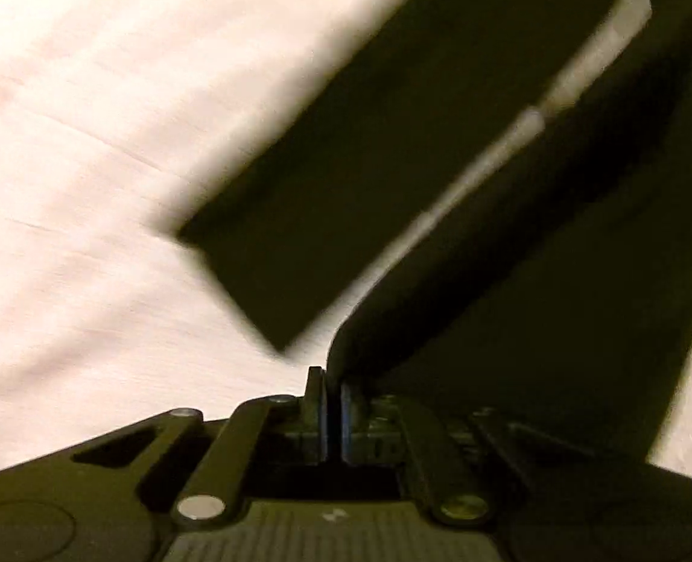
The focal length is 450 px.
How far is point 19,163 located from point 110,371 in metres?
0.234

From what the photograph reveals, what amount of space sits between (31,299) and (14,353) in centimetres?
5.0

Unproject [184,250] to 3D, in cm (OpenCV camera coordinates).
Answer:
(-11.0, -2.1, 28.9)

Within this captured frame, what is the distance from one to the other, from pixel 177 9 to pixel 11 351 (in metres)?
0.344

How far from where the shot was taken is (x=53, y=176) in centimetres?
32.3

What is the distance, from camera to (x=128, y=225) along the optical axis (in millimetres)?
303

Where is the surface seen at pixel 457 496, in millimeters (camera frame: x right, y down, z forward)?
(18, 36, 66)

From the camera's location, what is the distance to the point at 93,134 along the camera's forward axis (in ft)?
1.069

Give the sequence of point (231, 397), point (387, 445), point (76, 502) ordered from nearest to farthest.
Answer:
point (76, 502) → point (387, 445) → point (231, 397)

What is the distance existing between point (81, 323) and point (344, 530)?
0.305m

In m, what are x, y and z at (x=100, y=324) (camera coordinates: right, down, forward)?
(-0.179, 0.032, 0.290)

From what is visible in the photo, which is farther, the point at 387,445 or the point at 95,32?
the point at 95,32

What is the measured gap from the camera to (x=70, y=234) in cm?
31.0

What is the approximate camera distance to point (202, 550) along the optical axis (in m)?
0.055

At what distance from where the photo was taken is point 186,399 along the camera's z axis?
0.883 feet

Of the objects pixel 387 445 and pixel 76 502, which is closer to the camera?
pixel 76 502

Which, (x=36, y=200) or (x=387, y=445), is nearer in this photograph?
(x=387, y=445)

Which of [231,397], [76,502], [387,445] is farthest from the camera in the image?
[231,397]

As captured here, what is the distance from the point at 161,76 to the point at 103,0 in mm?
175

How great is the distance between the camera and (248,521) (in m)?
0.063

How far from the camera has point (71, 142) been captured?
1.076ft

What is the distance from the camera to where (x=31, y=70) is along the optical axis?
35.9 centimetres

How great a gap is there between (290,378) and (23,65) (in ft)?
1.525
